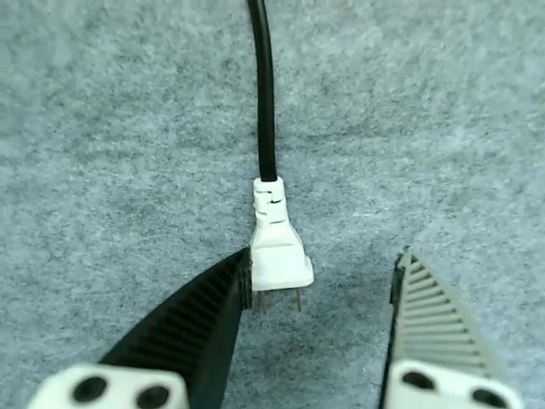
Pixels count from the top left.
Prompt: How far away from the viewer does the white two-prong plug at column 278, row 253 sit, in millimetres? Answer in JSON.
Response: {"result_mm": 121}

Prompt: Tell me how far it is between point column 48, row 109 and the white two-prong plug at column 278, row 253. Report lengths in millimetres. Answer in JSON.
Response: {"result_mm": 80}

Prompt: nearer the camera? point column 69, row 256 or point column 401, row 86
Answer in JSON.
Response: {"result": "point column 401, row 86"}

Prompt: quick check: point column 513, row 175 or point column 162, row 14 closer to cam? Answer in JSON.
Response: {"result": "point column 162, row 14"}

